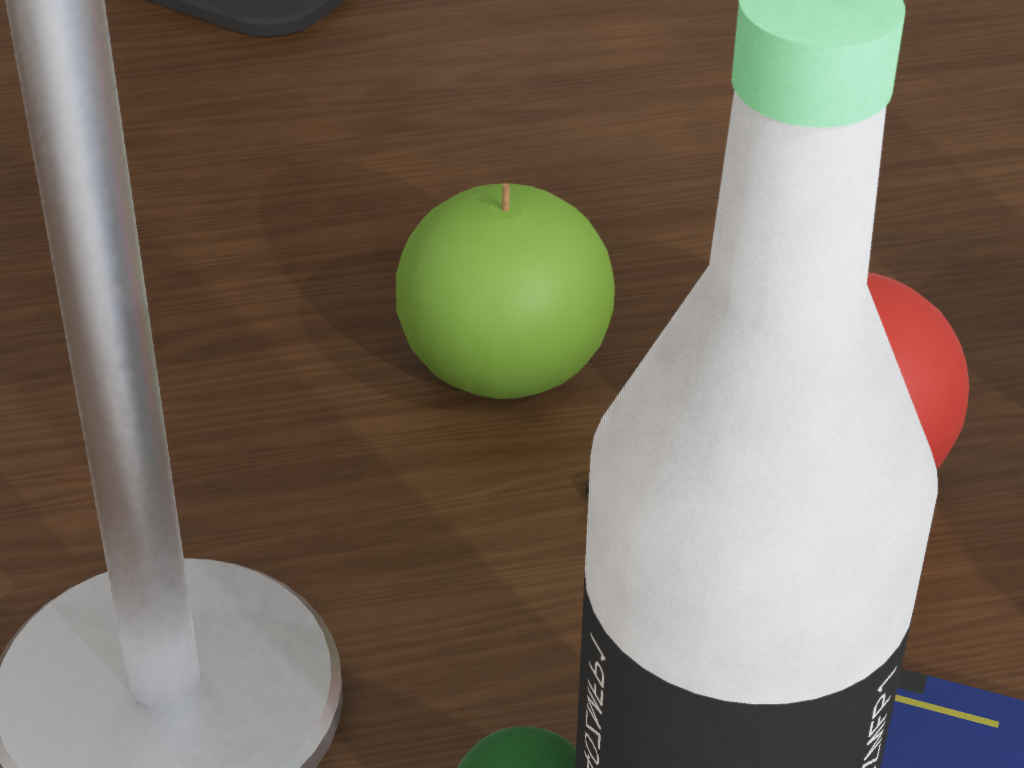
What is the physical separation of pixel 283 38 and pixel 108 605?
1.218 feet

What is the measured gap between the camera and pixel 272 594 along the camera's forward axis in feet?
2.095

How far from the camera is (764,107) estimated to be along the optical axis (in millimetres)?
362

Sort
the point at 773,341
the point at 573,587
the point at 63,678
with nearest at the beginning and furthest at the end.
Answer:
1. the point at 773,341
2. the point at 63,678
3. the point at 573,587

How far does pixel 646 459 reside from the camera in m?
0.414

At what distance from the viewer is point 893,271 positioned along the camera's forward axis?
0.793 metres

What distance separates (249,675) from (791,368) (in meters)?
0.275

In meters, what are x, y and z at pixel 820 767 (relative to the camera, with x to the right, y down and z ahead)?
(0.070, 0.087, 0.450)

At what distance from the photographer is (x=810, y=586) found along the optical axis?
0.407m

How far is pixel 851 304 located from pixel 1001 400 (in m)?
0.362

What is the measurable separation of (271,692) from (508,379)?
15.1cm

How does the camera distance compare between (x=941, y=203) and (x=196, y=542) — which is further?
(x=941, y=203)

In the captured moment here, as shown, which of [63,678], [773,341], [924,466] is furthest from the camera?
[63,678]

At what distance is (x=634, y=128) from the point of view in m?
0.869

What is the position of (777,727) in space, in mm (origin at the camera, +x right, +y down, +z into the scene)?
(58, 76, 436)

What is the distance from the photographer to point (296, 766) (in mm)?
589

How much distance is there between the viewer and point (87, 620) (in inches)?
24.77

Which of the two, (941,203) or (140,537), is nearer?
(140,537)

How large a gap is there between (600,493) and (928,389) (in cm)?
24.9

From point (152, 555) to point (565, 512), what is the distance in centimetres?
17.5

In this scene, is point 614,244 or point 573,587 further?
point 614,244

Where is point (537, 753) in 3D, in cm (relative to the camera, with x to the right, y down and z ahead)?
(0.7, 10.4, 55.5)

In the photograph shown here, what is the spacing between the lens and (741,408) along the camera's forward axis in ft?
1.303
